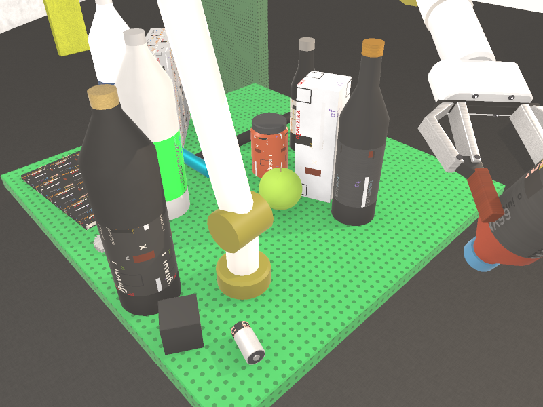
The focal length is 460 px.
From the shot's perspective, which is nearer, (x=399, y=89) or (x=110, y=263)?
(x=110, y=263)

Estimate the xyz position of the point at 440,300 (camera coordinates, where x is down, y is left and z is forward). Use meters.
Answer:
(0.309, -0.535, 1.447)

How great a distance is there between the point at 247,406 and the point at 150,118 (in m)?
0.424

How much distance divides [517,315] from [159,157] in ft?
4.006

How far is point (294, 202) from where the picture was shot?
0.798 m

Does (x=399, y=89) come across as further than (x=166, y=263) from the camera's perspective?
Yes

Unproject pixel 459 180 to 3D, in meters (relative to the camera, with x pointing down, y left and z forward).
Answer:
(-0.046, -0.368, 0.896)

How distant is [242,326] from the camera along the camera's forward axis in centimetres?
58.4

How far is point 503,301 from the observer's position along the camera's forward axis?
1443 mm

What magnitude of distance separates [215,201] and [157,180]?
0.308 metres

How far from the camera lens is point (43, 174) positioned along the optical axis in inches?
35.67

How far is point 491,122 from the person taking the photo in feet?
7.999

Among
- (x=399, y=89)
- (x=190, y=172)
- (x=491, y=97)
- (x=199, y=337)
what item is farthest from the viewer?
(x=399, y=89)

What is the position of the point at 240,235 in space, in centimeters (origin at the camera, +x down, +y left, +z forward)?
(4.0, 3.9, 57.7)

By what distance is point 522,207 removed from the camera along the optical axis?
315 mm

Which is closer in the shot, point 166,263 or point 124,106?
point 166,263

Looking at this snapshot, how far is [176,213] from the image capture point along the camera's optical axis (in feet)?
2.630

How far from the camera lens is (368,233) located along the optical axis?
0.770m

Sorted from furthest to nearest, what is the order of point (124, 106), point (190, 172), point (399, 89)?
point (399, 89), point (190, 172), point (124, 106)

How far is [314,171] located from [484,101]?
43.8cm

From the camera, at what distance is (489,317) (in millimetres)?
1394

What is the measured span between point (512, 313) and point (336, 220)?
929 mm

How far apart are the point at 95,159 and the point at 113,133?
3.5 cm
